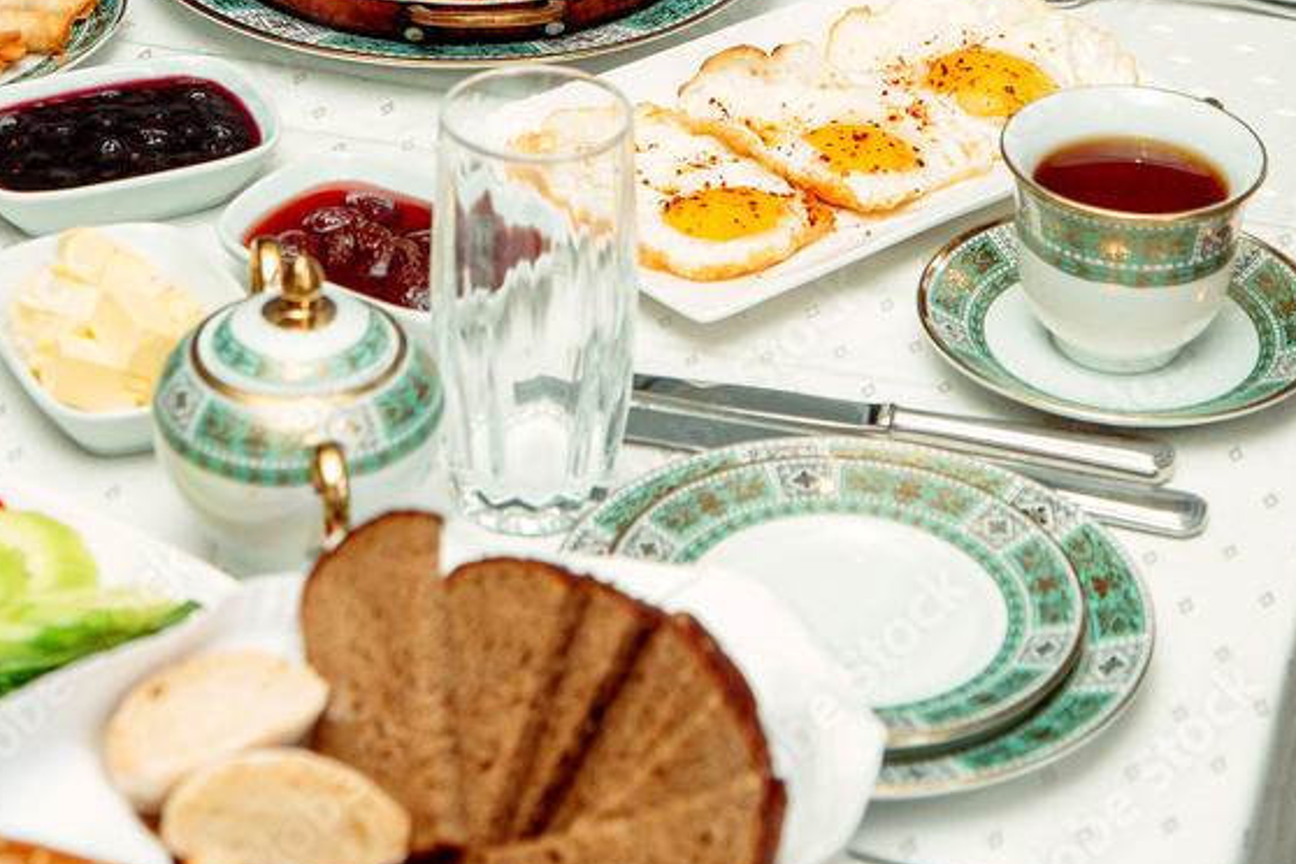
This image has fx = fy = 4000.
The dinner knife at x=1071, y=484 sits 1.24 m from the camera.
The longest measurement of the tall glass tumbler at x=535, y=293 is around 0.14 m.
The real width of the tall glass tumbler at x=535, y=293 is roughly 0.06 m.
